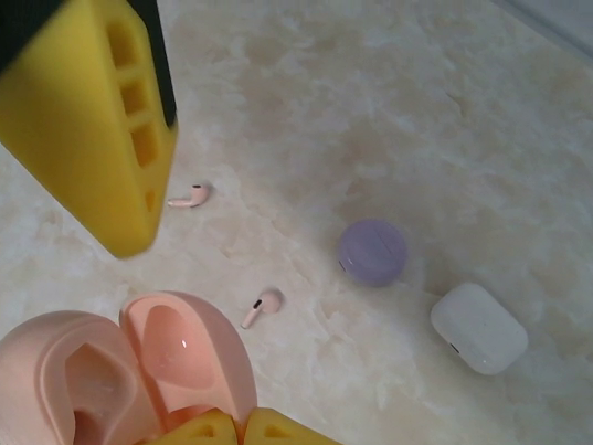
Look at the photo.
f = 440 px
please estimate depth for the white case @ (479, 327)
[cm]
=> Around 29 cm.
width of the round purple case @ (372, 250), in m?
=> Around 0.05 m.
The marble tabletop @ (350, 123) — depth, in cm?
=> Around 37 cm.
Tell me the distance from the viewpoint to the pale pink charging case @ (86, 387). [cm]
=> Around 8 cm.
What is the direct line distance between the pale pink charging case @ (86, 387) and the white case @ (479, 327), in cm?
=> Around 28 cm.
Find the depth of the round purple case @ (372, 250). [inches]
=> Around 12 in.
